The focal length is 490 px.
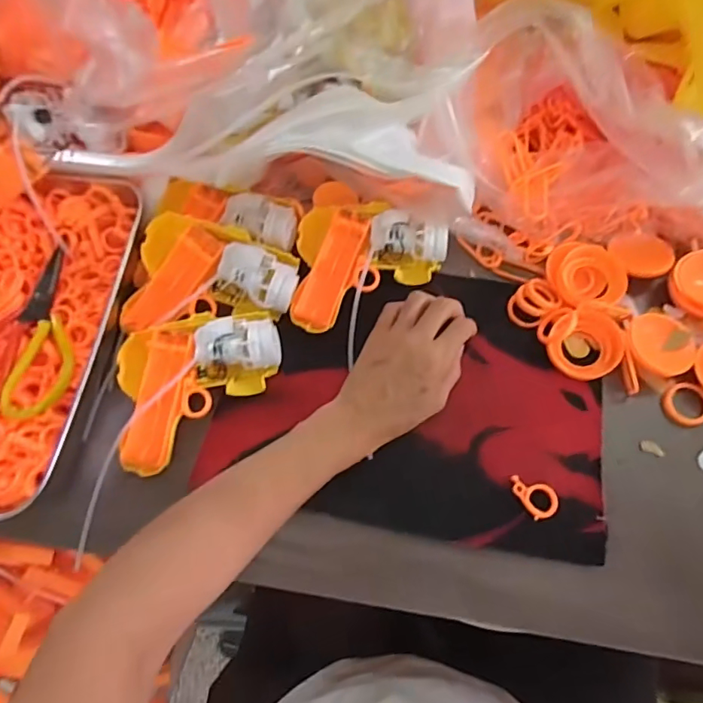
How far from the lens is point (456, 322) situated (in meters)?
0.40

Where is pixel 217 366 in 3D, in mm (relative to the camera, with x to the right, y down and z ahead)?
(-111, 12, 406)

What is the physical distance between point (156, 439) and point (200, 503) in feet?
0.34

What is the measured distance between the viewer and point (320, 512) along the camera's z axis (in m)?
0.37

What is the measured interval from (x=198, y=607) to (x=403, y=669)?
0.21m

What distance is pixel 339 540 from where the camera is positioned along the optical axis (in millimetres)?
366

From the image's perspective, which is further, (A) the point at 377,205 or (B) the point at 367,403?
(A) the point at 377,205

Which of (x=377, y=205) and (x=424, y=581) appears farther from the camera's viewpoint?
(x=377, y=205)

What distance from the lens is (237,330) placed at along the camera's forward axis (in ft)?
1.34

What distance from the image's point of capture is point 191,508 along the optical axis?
308mm

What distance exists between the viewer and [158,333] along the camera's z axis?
0.41m

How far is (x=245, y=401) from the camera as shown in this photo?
415 mm

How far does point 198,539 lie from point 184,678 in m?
0.88

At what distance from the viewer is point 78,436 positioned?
0.41m

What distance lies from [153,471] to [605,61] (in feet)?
1.54

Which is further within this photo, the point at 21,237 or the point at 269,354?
the point at 21,237

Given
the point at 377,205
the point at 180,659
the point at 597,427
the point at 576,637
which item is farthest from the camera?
the point at 180,659

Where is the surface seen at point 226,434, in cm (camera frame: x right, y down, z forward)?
(-10.5, 7.0, 41.0)

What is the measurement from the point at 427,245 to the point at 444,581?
270 mm

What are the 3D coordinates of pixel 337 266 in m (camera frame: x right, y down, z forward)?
(-0.013, -0.077, 0.442)

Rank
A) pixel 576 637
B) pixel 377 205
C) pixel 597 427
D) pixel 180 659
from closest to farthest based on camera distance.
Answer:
pixel 576 637 → pixel 597 427 → pixel 377 205 → pixel 180 659

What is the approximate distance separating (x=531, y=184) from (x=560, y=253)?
0.215ft

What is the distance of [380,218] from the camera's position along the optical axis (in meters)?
0.44
